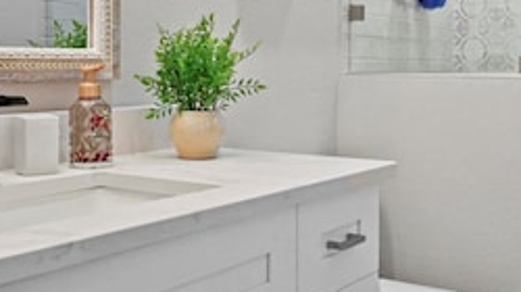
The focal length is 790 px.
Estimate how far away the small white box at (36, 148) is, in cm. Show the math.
Edge pixels: (37, 113), (36, 175)
Actual span ≈ 11.2 cm
Span in pixels = √((37 - 36)² + (175 - 113)²) = 62 px
Depth = focal length × actual span / span in pixels = 790 × 11.2 / 62 = 142.7 cm
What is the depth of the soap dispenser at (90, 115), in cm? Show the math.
Edge pixels: (90, 65), (90, 165)
Actual span ≈ 19.7 cm
Span in pixels = 165 - 65 = 100 px
Depth = focal length × actual span / span in pixels = 790 × 19.7 / 100 = 155.6 cm
